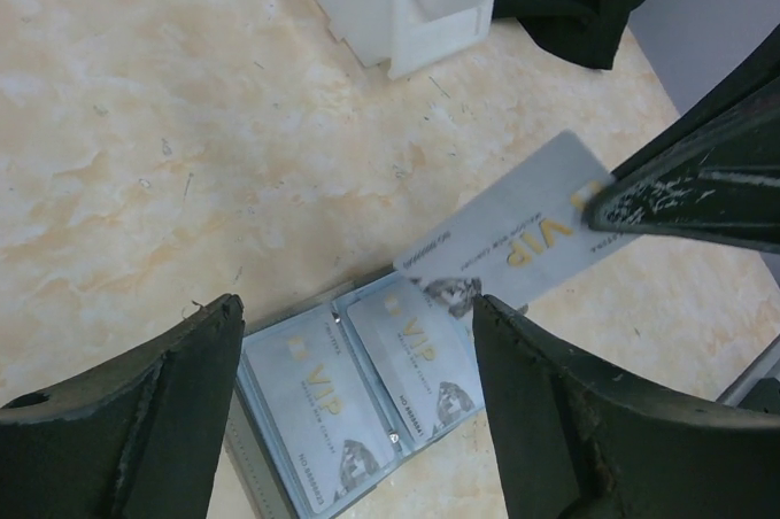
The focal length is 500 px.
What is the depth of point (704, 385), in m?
0.431
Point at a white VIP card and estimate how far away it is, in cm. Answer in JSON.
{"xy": [302, 364], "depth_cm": 25.5}
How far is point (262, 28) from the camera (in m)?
0.339
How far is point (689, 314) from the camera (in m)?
0.458
